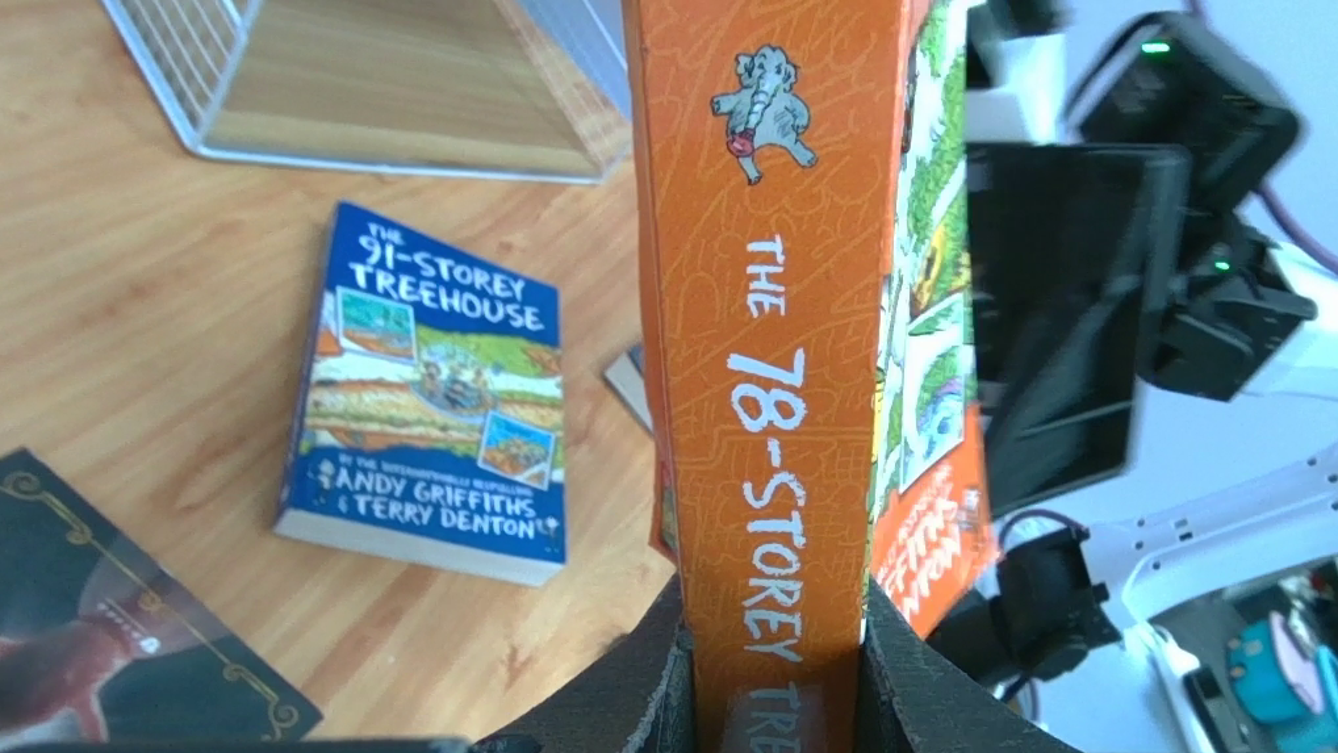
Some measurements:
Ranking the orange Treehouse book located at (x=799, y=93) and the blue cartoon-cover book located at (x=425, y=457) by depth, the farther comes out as the blue cartoon-cover book.
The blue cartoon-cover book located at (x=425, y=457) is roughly 13 cm across.
